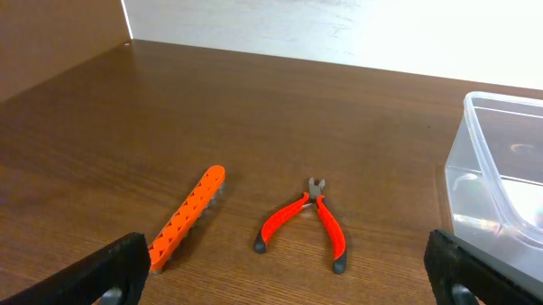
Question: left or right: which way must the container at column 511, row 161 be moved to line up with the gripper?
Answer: Left

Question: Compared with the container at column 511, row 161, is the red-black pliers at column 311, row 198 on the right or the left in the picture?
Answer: Left

